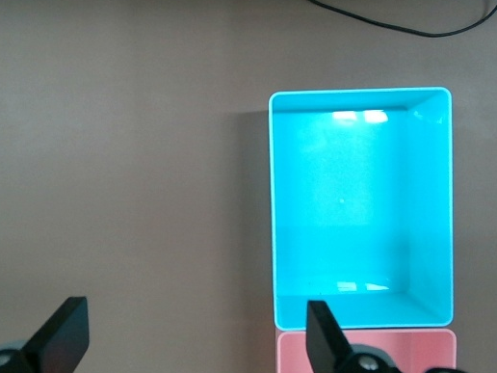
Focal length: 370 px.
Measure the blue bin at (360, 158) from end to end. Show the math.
True size ~ 32.0 cm
Opposite edges: (359, 90), (366, 327)
Apparent size = sqrt((366 - 359)**2 + (327 - 90)**2) = 237 px
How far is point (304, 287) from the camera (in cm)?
59.7
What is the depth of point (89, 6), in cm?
58.7
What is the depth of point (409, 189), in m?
0.587
